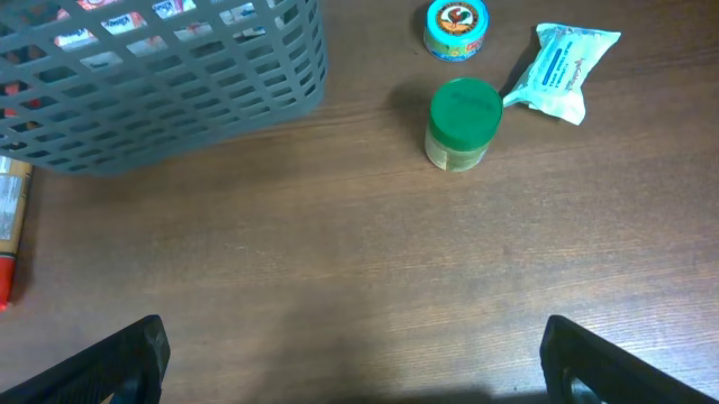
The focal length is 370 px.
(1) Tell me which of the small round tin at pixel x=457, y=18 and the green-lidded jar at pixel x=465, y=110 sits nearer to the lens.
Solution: the green-lidded jar
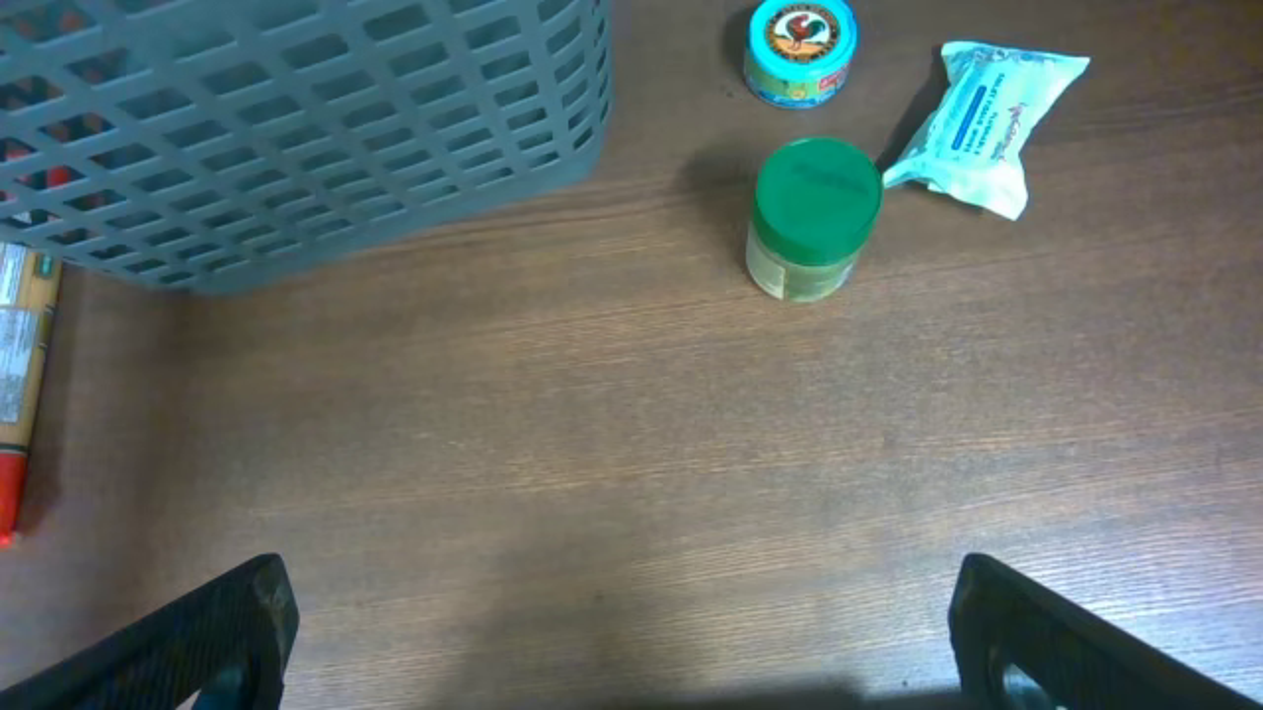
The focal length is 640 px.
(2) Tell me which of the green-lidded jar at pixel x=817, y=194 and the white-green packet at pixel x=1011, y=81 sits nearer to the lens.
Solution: the green-lidded jar
